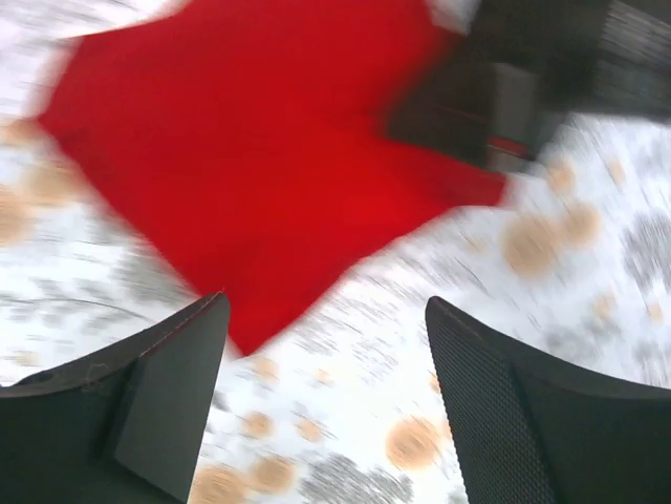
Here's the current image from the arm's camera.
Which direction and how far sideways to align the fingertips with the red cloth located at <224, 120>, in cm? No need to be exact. Left: 7 centimeters.
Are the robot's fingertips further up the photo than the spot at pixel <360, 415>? Yes.
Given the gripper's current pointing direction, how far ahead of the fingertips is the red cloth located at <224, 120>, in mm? 155 millimeters.
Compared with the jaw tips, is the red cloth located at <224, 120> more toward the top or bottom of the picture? Top.
